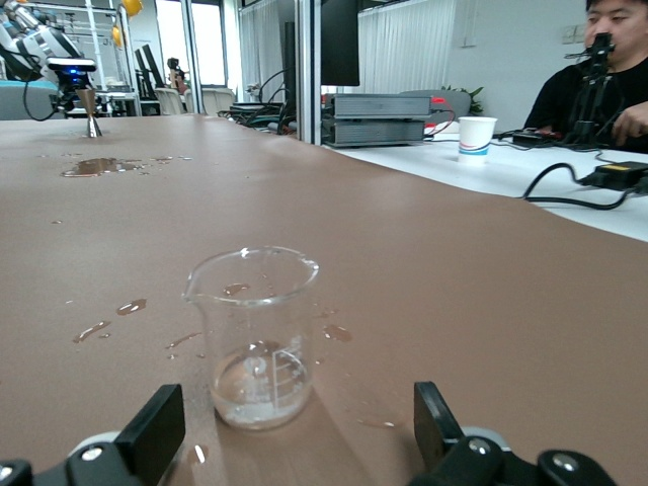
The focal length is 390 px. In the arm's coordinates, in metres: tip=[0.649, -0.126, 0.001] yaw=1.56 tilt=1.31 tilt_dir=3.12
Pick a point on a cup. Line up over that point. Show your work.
Cup: pixel (253, 336)
Going straight down, the gripper lands at: (300, 387)
Offset right in the picture ≈ -0.018 m
Offset up in the picture ≈ -0.002 m
Picture right, in the arm's axes = (cos(yaw), sin(yaw)) = (cos(1.56), sin(1.56)) = (0.011, 1.000)
Picture up, in the arm's axes = (-sin(yaw), cos(yaw)) = (-1.000, 0.011)
Move = offset right × picture right + offset up × picture up = -0.018 × (0.011, 1.000) + (-0.002) × (-1.000, 0.011) = (0.002, -0.018) m
New position = tip + move = (0.649, -0.126) + (0.002, -0.018) = (0.651, -0.144) m
Length of the move = √(0.002² + (-0.018)²) = 0.018 m
Already lined up (within 0.02 m)? 0.018 < 0.02, so yes
